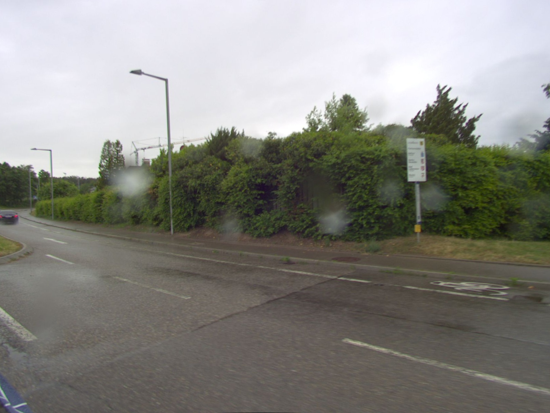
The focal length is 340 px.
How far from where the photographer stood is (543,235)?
12952 millimetres

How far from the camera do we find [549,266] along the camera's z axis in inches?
287

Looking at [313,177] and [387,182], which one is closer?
[387,182]

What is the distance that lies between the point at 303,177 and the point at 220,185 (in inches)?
167

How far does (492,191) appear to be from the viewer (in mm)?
11740

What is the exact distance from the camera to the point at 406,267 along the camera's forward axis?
10274 mm

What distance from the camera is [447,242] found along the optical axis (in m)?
9.73

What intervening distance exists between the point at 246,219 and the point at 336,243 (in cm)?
435

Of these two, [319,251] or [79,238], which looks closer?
[319,251]

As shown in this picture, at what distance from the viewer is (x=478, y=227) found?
457 inches

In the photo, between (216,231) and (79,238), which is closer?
(216,231)

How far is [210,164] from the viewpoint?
638 inches

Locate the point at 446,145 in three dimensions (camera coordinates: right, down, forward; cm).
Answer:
(591, -205, 1207)

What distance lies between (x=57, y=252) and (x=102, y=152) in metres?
21.6

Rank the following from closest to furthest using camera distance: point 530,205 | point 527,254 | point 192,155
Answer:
point 527,254 < point 530,205 < point 192,155

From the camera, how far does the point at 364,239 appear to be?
35.6 ft

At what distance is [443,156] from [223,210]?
9.11m

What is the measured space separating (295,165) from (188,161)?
26.3 feet

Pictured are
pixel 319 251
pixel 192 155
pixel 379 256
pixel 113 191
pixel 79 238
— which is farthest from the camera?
pixel 113 191

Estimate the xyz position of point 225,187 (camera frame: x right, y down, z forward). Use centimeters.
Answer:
(-215, -80, 1475)

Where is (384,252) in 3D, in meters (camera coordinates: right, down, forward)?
(3.08, 1.25, 9.81)

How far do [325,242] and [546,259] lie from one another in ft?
18.7

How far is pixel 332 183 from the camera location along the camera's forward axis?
37.2 feet
